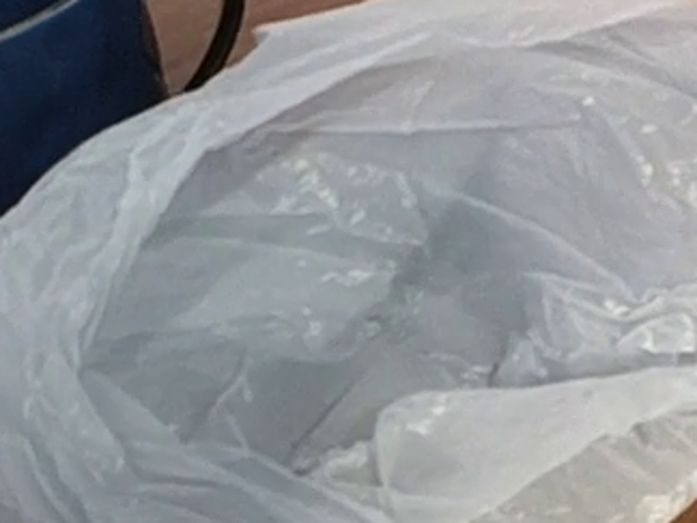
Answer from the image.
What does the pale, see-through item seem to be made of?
It seems to be made of thin plastic.

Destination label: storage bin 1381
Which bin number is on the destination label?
Bin 1381

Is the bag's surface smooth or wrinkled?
It is wrinkled, with many creases and shiny highlights.

Pick the farther one: the spot at (20, 57) or the point at (276, 287).
spot at (20, 57)

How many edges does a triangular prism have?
A triangular prism has nine edges.

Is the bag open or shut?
The bag is open, with its mouth facing the camera.

